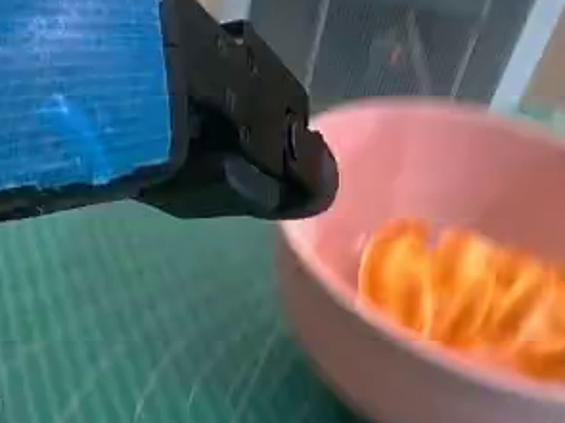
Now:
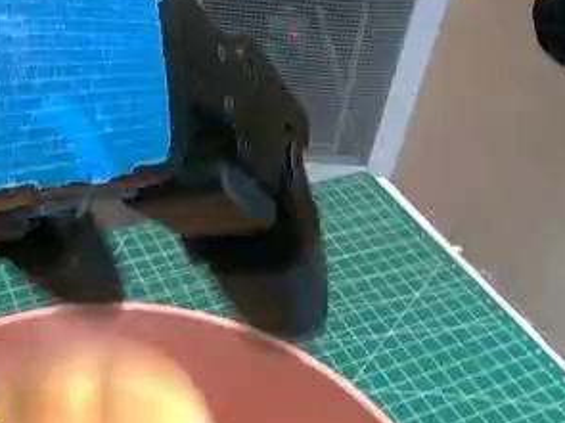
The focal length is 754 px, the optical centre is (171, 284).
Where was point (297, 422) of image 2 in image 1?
[561, 205]
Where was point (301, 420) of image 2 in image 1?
out of view
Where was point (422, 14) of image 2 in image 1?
[535, 34]
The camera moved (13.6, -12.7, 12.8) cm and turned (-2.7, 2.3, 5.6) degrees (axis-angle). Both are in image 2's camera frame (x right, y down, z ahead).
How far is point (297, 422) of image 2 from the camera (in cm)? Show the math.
In image 1: (561, 205)
Lens distortion: small
Without the rotation = (561, 205) rotated by (2.7, -2.3, -5.6) degrees = (515, 135)
Parallax in y = 135 - 422 = -287 px
Pixels from centre = 135 - 284 = -149 px
Depth = (focal length * move down - pixels from centre * move ahead) / parallax = (754 * (-12.7) - (-149) * 12.8) / (-287) = (-9575.8 - (-1907.2)) / (-287) = -7668.6 / (-287) = 26.7 cm
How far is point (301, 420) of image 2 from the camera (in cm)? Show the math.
In image 1: out of view, so can't triangulate
Depth by eye ~ 26.4 cm
